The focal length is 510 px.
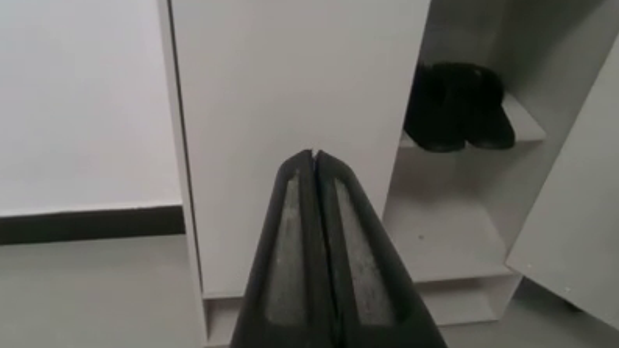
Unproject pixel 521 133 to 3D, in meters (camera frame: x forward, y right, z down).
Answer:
(0.763, 0.306, -0.058)

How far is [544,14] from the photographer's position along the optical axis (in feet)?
2.457

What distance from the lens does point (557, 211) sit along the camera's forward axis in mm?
741

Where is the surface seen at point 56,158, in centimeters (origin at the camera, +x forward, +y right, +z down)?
(87.4, -45.0, -2.8)

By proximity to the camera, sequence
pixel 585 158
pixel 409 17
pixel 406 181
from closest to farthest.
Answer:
pixel 409 17 → pixel 585 158 → pixel 406 181

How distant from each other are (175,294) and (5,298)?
31.0 centimetres

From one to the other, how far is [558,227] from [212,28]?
56.6 centimetres

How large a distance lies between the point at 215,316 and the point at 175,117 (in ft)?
1.560

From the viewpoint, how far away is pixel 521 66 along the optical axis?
81.3 centimetres

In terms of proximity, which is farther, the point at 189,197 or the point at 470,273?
the point at 470,273

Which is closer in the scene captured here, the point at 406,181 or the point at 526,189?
the point at 526,189

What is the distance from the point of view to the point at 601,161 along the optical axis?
67.1 centimetres

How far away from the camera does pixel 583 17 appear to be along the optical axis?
67.1 cm

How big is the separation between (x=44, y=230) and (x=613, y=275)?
0.965 metres

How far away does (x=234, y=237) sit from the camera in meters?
0.655

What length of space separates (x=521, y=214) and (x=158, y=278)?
64.5cm

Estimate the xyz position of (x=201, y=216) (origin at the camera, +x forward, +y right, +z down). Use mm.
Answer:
(616, -133, 52)

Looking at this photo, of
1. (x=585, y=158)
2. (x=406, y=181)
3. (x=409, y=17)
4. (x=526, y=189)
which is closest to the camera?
(x=409, y=17)

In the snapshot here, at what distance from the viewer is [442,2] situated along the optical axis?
0.822 metres

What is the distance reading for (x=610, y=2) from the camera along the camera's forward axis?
0.626 metres

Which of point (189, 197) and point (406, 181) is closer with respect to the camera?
point (189, 197)

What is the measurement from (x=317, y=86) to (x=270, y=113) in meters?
0.057

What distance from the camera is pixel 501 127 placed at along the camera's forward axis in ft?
2.417
